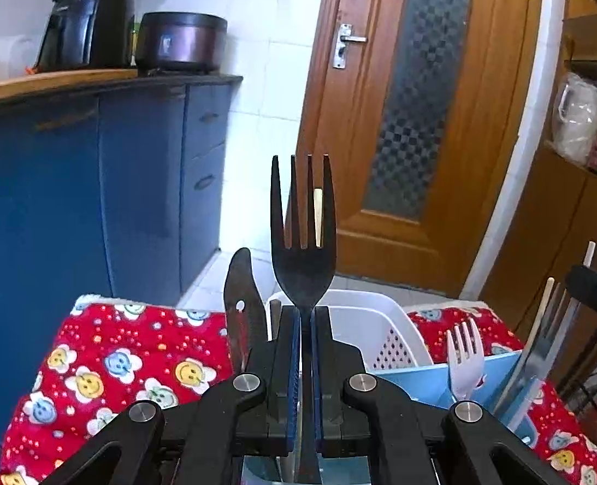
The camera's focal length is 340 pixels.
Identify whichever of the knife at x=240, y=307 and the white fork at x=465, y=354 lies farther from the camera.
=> white fork
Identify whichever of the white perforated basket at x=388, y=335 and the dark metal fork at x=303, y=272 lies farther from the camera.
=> white perforated basket
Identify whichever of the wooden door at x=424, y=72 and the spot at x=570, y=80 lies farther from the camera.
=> wooden door at x=424, y=72
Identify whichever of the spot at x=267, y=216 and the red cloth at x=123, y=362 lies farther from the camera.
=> spot at x=267, y=216
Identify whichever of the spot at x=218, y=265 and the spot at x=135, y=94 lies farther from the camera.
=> spot at x=218, y=265
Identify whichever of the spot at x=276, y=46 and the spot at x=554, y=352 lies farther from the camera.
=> spot at x=276, y=46
